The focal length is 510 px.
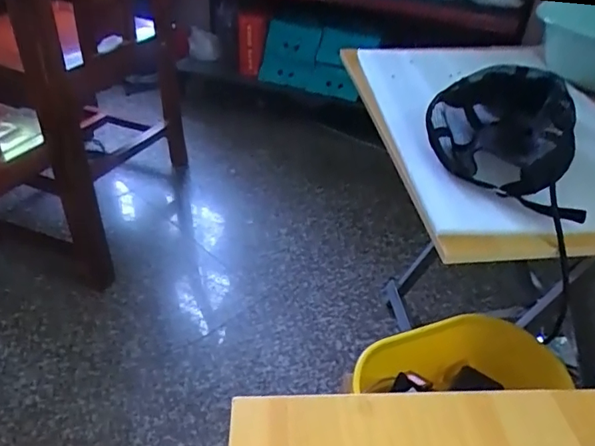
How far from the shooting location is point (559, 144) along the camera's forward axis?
20.96 inches

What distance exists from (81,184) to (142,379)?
17.57 inches

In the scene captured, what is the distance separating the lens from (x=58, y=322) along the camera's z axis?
42.66 inches

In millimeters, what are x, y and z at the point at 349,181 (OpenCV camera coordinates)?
(151, -122, 1487)

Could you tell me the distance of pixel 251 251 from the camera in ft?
4.171

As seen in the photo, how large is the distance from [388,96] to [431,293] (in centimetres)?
59.6

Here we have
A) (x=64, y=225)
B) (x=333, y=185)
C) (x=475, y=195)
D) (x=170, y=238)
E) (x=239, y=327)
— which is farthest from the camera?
(x=333, y=185)

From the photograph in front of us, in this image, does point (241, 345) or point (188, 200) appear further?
point (188, 200)

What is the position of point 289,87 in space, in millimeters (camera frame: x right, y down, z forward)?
(-25, -434, 1630)

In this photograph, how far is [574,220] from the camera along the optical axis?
497 millimetres

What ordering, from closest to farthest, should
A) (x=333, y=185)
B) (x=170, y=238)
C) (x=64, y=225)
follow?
(x=64, y=225), (x=170, y=238), (x=333, y=185)

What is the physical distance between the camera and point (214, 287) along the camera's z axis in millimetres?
1158

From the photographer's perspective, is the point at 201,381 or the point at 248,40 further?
the point at 248,40

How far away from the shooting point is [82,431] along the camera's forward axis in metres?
0.884

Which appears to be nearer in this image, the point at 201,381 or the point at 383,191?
the point at 201,381

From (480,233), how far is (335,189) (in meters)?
0.957

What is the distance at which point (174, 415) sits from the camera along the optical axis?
910 millimetres

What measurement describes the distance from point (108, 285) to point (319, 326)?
0.489 meters

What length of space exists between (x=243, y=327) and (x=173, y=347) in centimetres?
15.1

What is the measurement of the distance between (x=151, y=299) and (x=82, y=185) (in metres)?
0.295

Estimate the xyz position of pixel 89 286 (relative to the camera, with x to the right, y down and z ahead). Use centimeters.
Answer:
(-47.7, 14.6, 116.0)

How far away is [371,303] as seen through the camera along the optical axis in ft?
3.703

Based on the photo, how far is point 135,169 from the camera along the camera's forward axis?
4.856 ft
